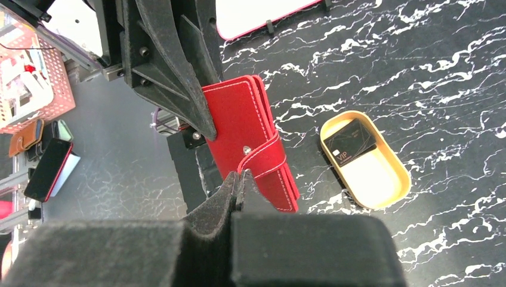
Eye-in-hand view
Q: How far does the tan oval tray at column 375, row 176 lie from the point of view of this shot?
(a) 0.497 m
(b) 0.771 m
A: (a) 0.497 m
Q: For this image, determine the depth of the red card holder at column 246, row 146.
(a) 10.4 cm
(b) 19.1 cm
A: (b) 19.1 cm
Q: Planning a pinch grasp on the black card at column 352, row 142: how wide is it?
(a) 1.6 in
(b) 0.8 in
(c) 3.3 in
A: (c) 3.3 in
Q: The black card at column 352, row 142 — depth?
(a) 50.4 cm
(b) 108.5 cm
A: (a) 50.4 cm
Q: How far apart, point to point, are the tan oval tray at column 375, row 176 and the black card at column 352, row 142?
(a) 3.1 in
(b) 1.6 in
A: (a) 3.1 in
